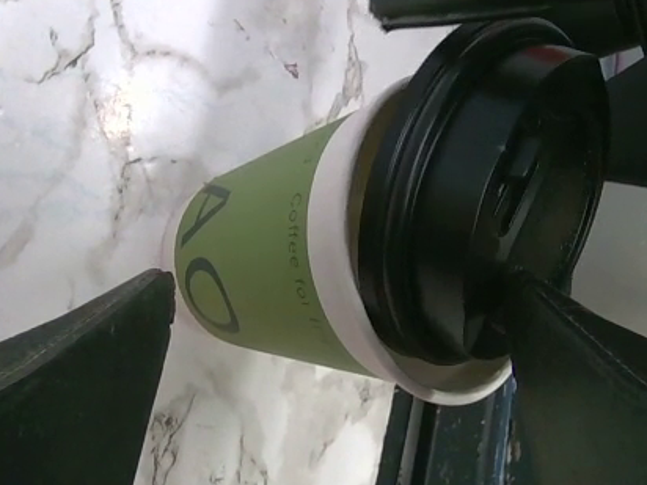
### Distance between the point at column 102, row 446 and the small olive-green paper cup located at column 267, row 273 please
Report lengths in millimetres. Return JSON.
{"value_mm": 59}

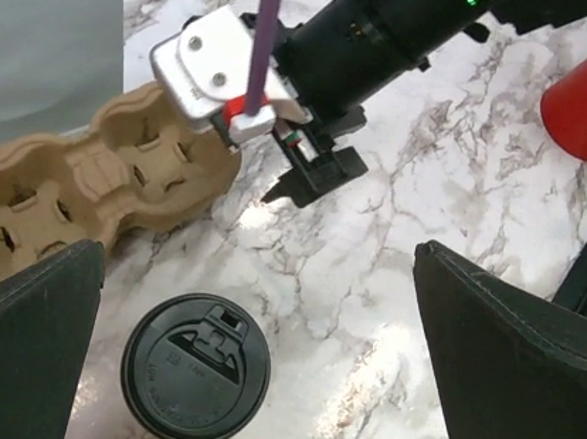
### Distance between the point at column 33, row 248 and the black lid located at column 194, row 368 please
Report lengths in millimetres. Return JSON.
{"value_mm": 169}

